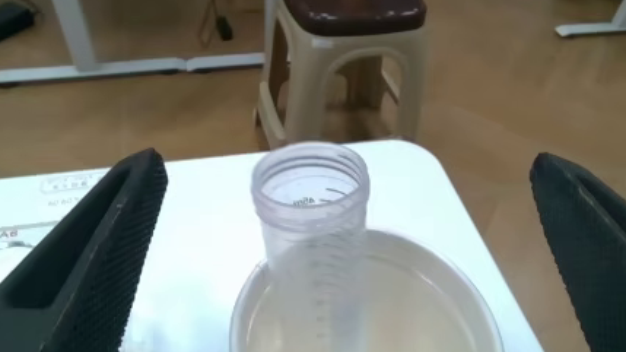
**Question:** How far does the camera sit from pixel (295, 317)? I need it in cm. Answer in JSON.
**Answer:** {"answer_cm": 14.8}

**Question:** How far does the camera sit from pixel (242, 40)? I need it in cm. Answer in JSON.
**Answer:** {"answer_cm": 171.1}

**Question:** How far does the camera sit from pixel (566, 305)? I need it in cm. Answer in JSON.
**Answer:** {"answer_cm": 106.0}

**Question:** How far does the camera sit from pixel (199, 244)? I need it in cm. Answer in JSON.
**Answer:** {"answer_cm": 25.7}

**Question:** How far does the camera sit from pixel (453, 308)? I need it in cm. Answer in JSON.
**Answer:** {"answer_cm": 14.0}

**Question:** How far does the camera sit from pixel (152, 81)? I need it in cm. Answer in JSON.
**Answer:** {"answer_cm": 149.8}

